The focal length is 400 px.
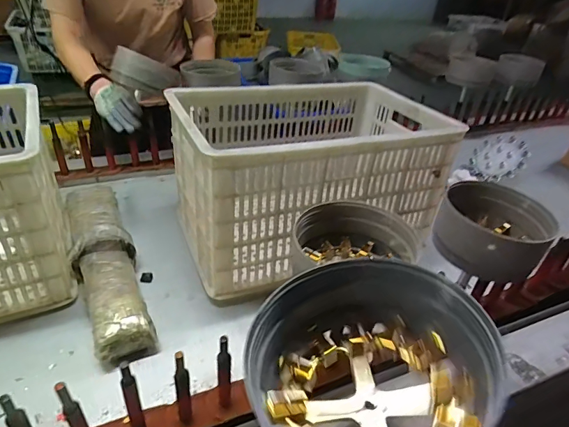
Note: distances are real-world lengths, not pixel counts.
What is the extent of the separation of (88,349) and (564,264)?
2.771 ft

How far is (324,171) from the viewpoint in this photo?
629 millimetres

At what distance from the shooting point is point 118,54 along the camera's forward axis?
2.856 feet

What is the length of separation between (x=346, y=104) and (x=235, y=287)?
19.85 inches

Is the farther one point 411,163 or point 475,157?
point 475,157

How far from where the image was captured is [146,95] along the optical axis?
0.942 metres

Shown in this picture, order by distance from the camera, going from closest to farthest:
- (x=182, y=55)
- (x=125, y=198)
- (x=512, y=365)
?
(x=512, y=365) < (x=125, y=198) < (x=182, y=55)

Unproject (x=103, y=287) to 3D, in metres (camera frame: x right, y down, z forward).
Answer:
(-0.272, 0.110, 0.599)

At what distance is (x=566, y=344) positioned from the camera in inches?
26.38

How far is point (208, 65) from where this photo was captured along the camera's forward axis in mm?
952

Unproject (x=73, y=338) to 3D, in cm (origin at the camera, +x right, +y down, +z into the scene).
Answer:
(-31.5, 18.7, 59.6)

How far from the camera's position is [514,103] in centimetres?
159.4

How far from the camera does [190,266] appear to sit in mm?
730

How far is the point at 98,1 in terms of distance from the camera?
43.35 inches

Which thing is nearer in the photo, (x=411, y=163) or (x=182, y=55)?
(x=411, y=163)

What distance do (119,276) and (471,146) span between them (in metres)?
1.129

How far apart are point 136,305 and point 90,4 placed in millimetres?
956

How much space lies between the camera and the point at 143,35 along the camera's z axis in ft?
3.920

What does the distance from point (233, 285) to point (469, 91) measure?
3.975ft

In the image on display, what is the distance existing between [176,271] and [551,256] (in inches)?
26.98

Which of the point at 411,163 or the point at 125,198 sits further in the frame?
the point at 125,198

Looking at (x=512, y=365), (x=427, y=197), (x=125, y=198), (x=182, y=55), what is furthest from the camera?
(x=182, y=55)

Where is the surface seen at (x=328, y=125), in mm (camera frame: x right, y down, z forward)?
(104, -206, 937)
